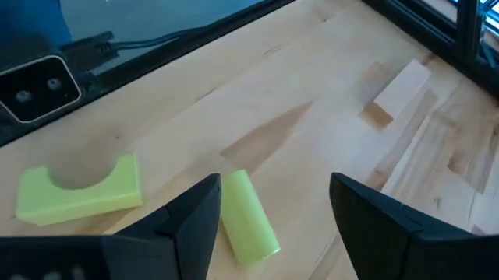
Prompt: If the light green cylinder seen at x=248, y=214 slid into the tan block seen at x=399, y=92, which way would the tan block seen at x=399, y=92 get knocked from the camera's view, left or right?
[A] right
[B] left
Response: A

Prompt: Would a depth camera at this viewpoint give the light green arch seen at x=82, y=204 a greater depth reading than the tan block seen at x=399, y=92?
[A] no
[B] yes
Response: A

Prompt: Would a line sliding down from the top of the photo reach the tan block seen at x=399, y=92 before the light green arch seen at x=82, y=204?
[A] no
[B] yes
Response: B

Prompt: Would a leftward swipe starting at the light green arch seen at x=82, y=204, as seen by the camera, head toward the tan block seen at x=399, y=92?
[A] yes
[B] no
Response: B

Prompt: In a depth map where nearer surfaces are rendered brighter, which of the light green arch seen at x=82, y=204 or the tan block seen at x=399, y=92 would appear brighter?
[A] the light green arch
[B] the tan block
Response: A

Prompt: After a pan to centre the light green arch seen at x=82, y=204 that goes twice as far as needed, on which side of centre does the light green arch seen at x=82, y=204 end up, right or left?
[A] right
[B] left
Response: A

